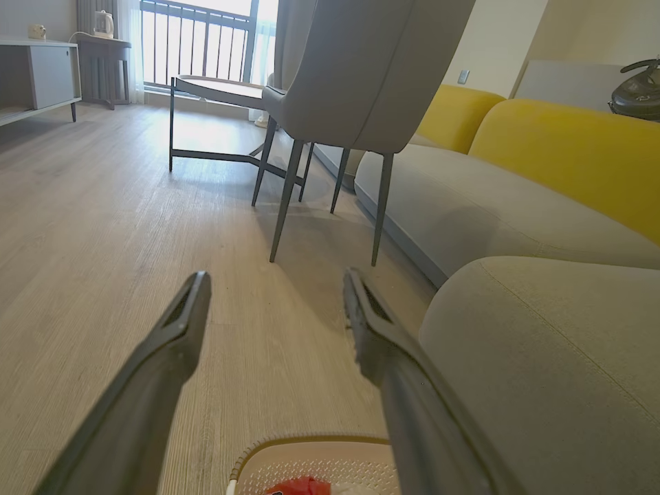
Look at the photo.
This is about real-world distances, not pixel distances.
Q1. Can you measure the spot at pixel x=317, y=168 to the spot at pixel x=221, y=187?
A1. ~0.82 m.

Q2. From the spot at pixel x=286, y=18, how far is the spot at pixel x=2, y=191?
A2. ~2.67 m.

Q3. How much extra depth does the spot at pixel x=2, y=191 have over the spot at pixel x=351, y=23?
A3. ~0.33 m.

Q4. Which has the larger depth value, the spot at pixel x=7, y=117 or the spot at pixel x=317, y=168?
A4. The spot at pixel x=317, y=168.

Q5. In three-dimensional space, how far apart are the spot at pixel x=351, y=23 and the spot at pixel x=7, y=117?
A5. ~1.74 m.

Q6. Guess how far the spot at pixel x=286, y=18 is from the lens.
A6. ~2.88 m.

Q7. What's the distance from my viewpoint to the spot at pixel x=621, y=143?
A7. ~1.33 m.

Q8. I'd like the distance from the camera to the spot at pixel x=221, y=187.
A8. ~1.65 m.

